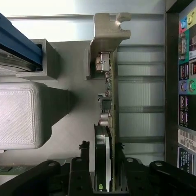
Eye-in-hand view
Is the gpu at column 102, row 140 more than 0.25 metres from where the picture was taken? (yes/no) no
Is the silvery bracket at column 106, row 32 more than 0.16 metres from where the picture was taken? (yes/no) no
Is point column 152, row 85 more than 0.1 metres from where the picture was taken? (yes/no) yes
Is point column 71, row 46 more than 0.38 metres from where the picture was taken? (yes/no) no
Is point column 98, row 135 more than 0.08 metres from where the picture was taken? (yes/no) yes
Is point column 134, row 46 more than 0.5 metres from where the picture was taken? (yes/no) no
